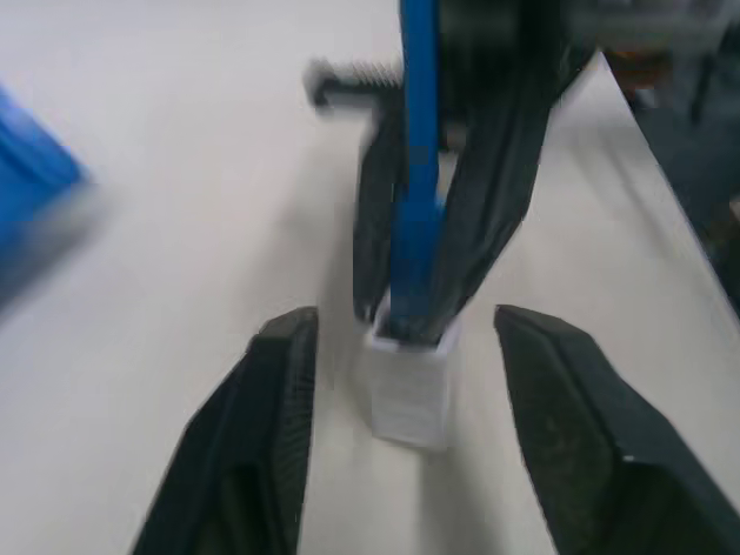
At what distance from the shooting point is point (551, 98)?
105 mm

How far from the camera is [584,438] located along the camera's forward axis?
0.064 m

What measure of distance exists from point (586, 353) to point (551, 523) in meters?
0.029

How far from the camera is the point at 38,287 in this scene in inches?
6.60

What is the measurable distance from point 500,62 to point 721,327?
136 mm

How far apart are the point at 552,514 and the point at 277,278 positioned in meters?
0.123

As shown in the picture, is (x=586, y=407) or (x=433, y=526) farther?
(x=433, y=526)

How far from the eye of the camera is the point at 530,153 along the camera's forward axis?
9.7cm

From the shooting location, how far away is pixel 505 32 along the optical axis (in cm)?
10.8

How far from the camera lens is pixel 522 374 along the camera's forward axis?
0.291ft

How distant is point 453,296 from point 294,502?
44 mm

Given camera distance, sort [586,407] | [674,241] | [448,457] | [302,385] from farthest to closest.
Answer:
[674,241], [448,457], [302,385], [586,407]

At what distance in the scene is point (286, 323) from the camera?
9.3cm

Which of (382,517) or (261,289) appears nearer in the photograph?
(382,517)

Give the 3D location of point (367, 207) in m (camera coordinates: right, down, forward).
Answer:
(-0.001, -0.015, 0.102)

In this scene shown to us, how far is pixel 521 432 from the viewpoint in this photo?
0.090m

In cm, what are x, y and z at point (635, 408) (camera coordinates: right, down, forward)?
(3.7, 1.8, 6.4)

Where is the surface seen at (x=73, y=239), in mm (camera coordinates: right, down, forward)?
(-118, -15, 183)

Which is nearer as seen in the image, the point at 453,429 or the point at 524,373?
the point at 524,373

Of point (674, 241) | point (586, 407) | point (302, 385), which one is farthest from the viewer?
point (674, 241)

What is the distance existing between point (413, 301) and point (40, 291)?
0.145 metres

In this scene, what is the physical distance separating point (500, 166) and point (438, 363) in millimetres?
45

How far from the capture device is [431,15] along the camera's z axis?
85mm
